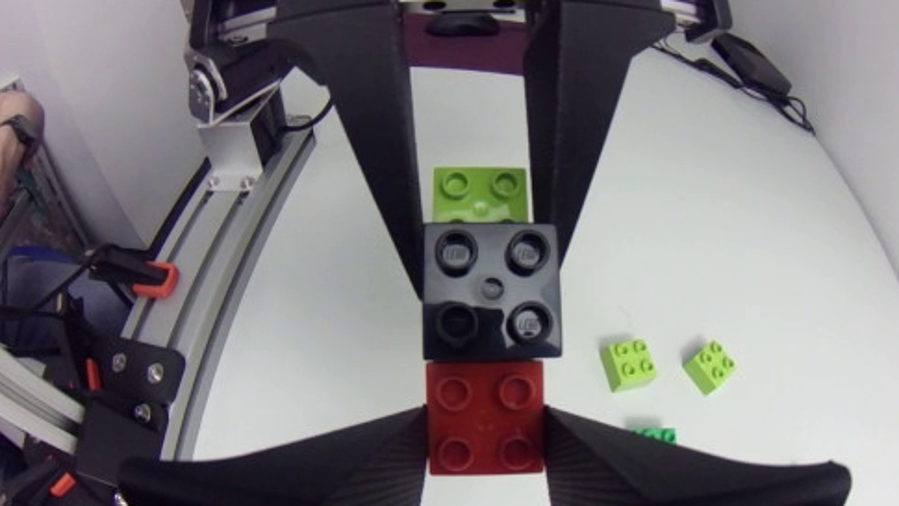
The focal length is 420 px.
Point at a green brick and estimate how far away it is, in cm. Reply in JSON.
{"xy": [629, 366], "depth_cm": 28.8}
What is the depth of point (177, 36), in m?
0.884
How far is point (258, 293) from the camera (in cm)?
30.4
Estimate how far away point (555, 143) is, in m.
0.096
